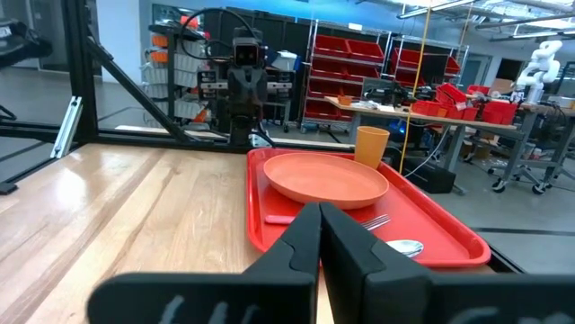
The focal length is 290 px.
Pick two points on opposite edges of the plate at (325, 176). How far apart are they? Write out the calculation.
True size ≈ 23.8 cm
Edges: (263, 170), (387, 189)
Size in the image = √((387 - 263)² + (189 - 170)²) = 125 px
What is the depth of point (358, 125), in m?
3.006
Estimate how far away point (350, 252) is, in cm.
6.7
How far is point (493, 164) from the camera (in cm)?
386.7
